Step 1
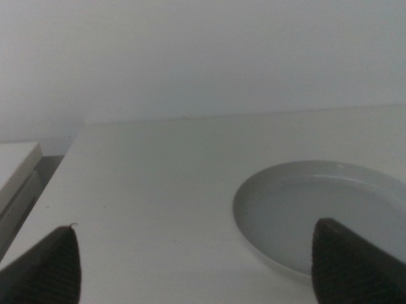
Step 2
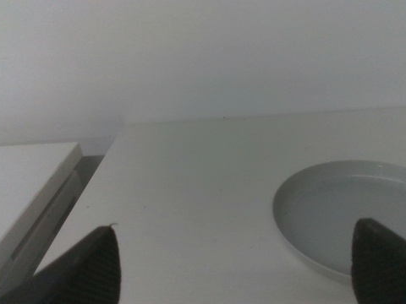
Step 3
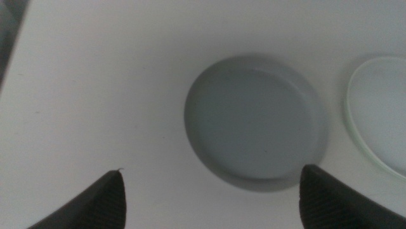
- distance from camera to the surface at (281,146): 366 mm
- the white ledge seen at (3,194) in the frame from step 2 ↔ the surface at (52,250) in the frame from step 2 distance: 150 mm
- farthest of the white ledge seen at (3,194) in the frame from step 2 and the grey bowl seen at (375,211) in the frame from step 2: the white ledge
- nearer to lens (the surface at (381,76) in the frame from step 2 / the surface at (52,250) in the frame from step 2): the surface at (52,250) in the frame from step 2
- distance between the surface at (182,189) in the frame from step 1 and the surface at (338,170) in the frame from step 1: 179 mm
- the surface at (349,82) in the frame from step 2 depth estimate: 595 mm
